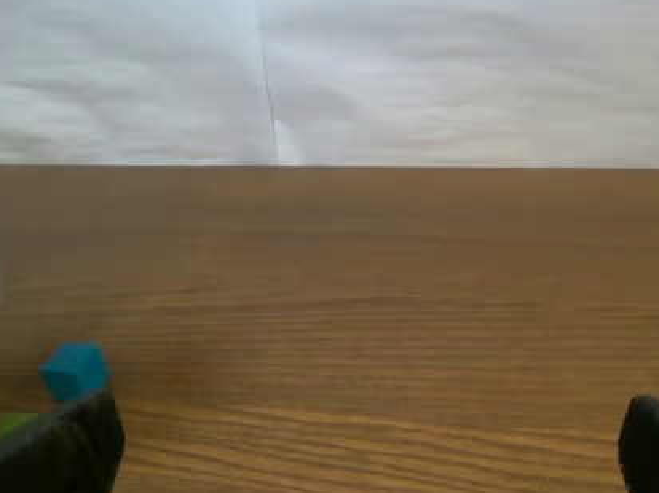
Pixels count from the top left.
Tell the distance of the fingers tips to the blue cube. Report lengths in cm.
29.9
